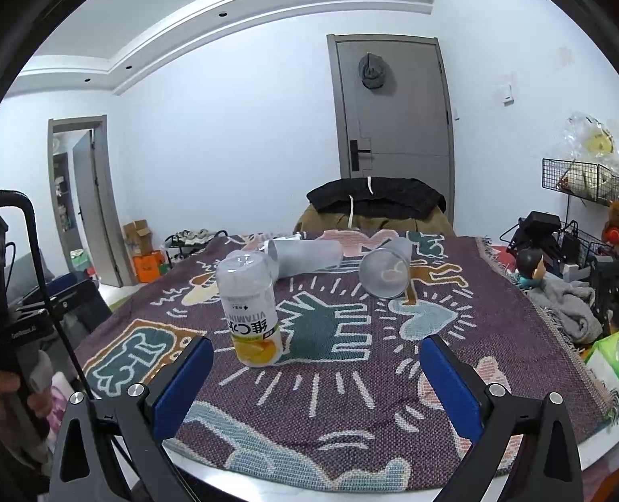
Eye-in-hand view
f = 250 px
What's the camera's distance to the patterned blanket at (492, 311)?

~12.2 inches

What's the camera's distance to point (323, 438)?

~7.0 inches

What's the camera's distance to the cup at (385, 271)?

~15.5 inches

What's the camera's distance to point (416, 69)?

~54.6 inches

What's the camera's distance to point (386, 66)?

~56.3 inches

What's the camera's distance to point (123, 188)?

~86.9 inches

